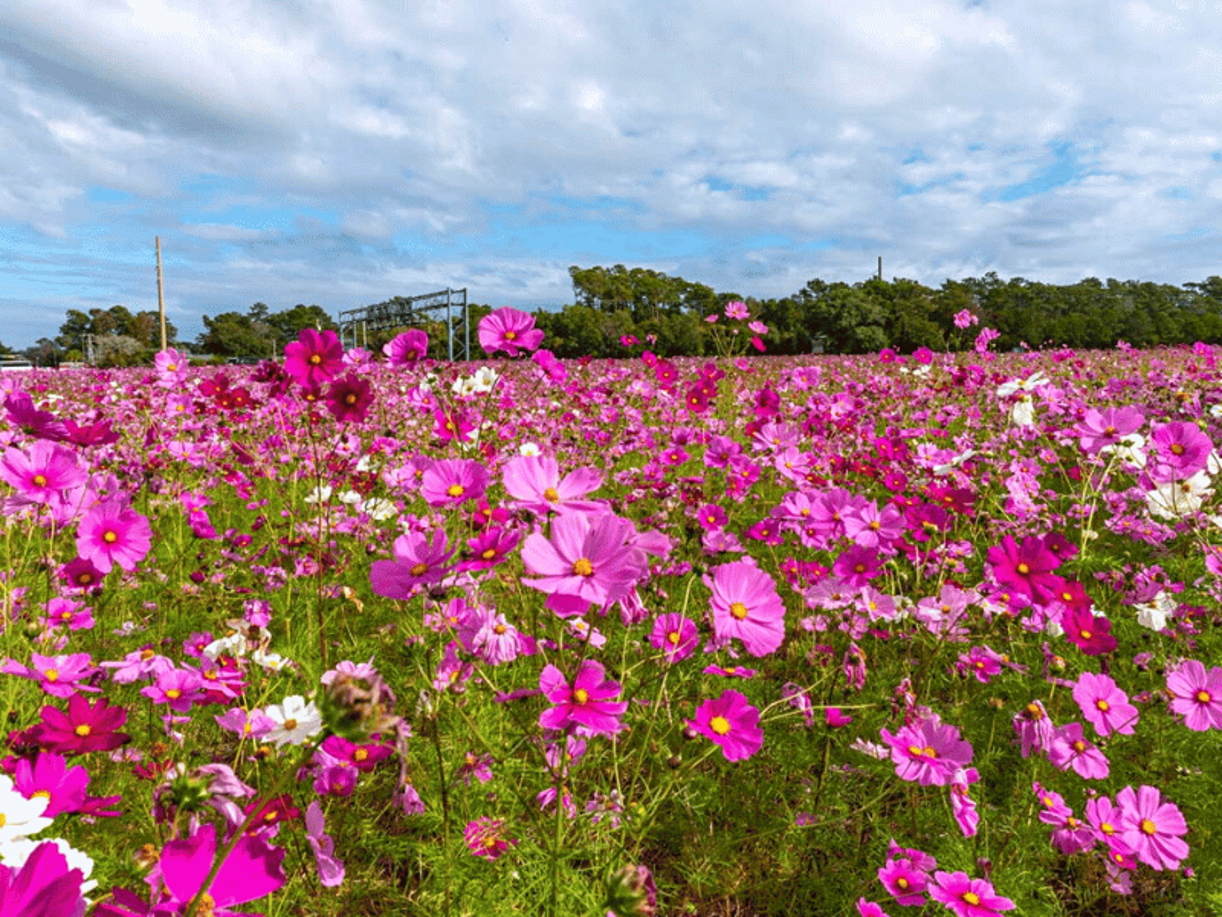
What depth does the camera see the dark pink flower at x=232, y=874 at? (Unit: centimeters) 47.9 centimeters
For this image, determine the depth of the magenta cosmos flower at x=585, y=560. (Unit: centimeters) 65.1 centimeters
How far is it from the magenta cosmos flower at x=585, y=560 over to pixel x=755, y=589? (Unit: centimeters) 17.2 centimeters
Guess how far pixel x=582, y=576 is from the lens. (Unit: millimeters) 644 millimeters
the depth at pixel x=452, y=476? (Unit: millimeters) 797 millimeters
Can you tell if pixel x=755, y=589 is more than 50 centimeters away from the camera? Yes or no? yes
